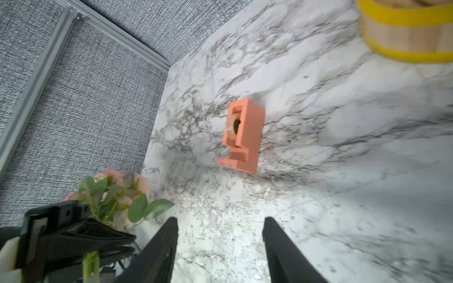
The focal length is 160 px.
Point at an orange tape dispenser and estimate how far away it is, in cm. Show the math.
Location: (243, 133)
Edges: (236, 168), (250, 100)
Size in pixels = √((250 - 236)² + (168 - 100)²) = 69 px
Actual size ≈ 11.1 cm
Depth = focal length · actual size / size in pixels = 160 · 11.1 / 69 = 25.7 cm
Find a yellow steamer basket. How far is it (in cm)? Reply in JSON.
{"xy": [398, 41], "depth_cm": 17.5}
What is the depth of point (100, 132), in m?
0.664
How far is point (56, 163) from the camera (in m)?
0.570
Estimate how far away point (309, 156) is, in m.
0.233
